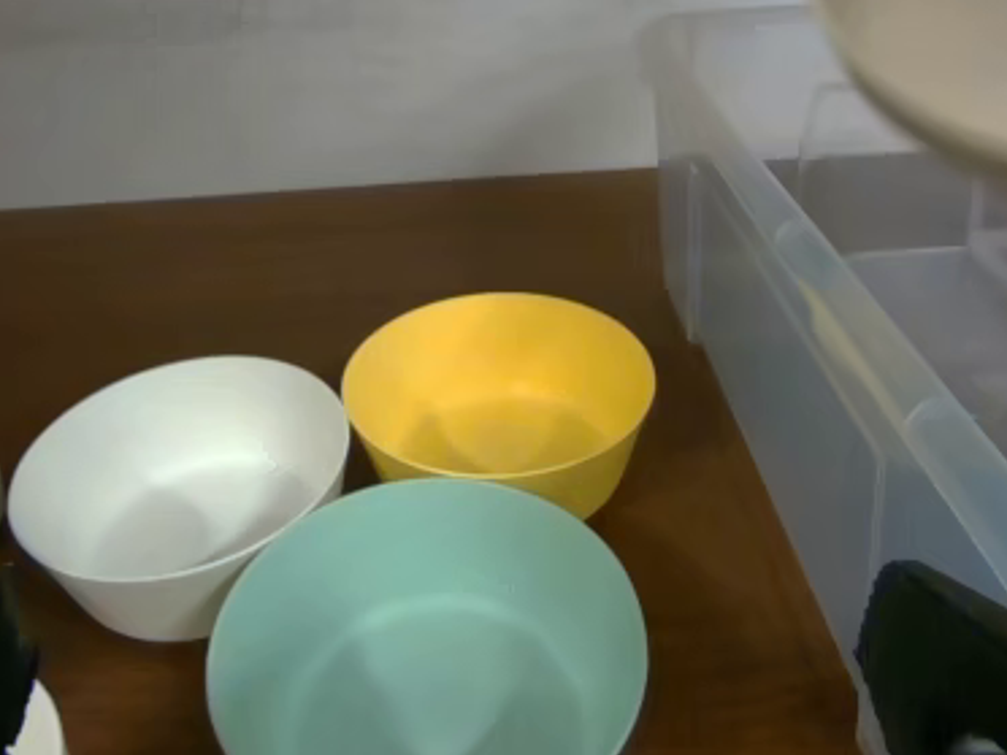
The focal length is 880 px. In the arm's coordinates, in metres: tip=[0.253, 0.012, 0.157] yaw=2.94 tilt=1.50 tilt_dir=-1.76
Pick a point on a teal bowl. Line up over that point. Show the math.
Teal bowl: at (426, 664)
Going straight down, the gripper lands: below the image
Offset right in the image ~ -0.020 m
Offset up in the image ~ 0.118 m
Image right, in the arm's axes = (cos(yaw), sin(yaw)) = (cos(2.94), sin(2.94)) = (-0.980, 0.200)
Image up, in the arm's axes = (-sin(yaw), cos(yaw)) = (-0.200, -0.980)
Move = offset right * image right + offset up * image up = -0.020 * (-0.980, 0.200) + 0.118 * (-0.200, -0.980) = (-0.004, -0.120) m
Target = tip + move = (0.253, 0.012) + (-0.004, -0.120) = (0.249, -0.108) m
Distance to move = sqrt((-0.004)**2 + (-0.120)**2) = 0.120 m
Lined up before moving (within 0.02 m)? 0.120 >= 0.02, so no
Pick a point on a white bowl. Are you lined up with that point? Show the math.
White bowl: at (190, 461)
Going straight down, the gripper lands: below the image
Offset right in the image ~ -0.122 m
Offset up in the image ~ 0.217 m
Image right, in the arm's axes = (cos(yaw), sin(yaw)) = (cos(2.94), sin(2.94)) = (-0.980, 0.200)
Image up, in the arm's axes = (-sin(yaw), cos(yaw)) = (-0.200, -0.980)
Move = offset right * image right + offset up * image up = -0.122 * (-0.980, 0.200) + 0.217 * (-0.200, -0.980) = (0.076, -0.237) m
Target = tip + move = (0.253, 0.012) + (0.076, -0.237) = (0.329, -0.225) m
Distance to move = sqrt(0.076**2 + (-0.237)**2) = 0.249 m
Lined up (within 0.02 m)? 0.249 >= 0.02, so no
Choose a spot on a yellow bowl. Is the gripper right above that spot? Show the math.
Yellow bowl: at (502, 382)
Going straight down, the gripper lands: below the image
Offset right in the image ~ 0.009 m
Offset up in the image ~ 0.260 m
Image right, in the arm's axes = (cos(yaw), sin(yaw)) = (cos(2.94), sin(2.94)) = (-0.980, 0.200)
Image up, in the arm's axes = (-sin(yaw), cos(yaw)) = (-0.200, -0.980)
Move = offset right * image right + offset up * image up = 0.009 * (-0.980, 0.200) + 0.260 * (-0.200, -0.980) = (-0.061, -0.253) m
Target = tip + move = (0.253, 0.012) + (-0.061, -0.253) = (0.192, -0.241) m
Distance to move = sqrt((-0.061)**2 + (-0.253)**2) = 0.260 m
Lined up (within 0.02 m)? 0.260 >= 0.02, so no
